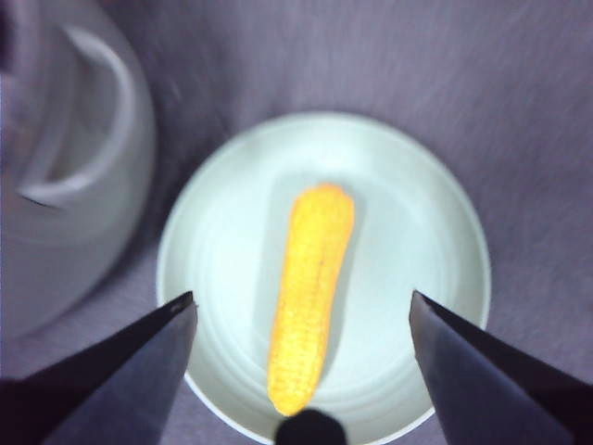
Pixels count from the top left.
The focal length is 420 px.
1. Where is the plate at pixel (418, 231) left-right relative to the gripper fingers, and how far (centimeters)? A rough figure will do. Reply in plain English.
In the left-right direction, the plate at pixel (418, 231) is displaced from the claw by 8 cm right.
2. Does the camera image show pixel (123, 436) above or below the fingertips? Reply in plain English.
Pixel (123, 436) appears below the fingertips in the camera image.
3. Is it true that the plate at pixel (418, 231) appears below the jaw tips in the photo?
No.
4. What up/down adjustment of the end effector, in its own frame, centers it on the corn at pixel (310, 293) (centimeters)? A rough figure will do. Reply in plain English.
The TCP, moving up or down in the gripper's own frame to center on the corn at pixel (310, 293), needs to go 5 cm down.
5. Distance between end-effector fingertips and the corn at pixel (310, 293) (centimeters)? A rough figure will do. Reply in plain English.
From the fingertips, the distance to the corn at pixel (310, 293) comes to 11 cm.
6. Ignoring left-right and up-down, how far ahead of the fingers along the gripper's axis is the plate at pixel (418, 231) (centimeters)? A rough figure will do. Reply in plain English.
The remaining forward travel before the fingers are even with the plate at pixel (418, 231) is 14 cm.
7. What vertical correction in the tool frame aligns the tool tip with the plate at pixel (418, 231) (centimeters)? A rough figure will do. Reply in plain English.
The gripper's vertical error to the plate at pixel (418, 231), expressed in its own frame, is 3 cm down.
